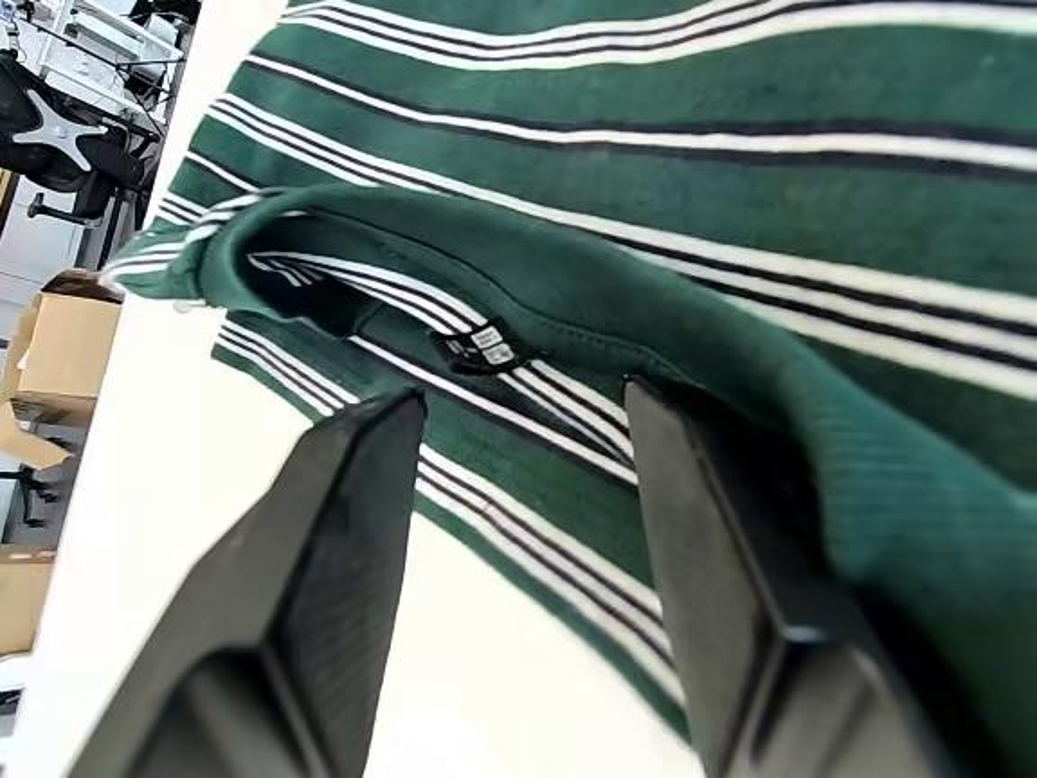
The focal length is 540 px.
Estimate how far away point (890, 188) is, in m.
0.092
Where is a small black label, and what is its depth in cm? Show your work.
Location: (486, 350)
Opposite edges: (478, 328), (486, 372)
Size in the image = √((486 - 478)² + (372 - 328)²) = 45 px
Physical size ≈ 1.1 cm
Depth = focal length · physical size / size in the image = 540 · 1.1 / 45 = 13.2 cm
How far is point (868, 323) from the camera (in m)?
0.088
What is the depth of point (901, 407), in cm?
8.3
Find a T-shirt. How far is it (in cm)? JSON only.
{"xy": [530, 161], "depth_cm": 13.7}
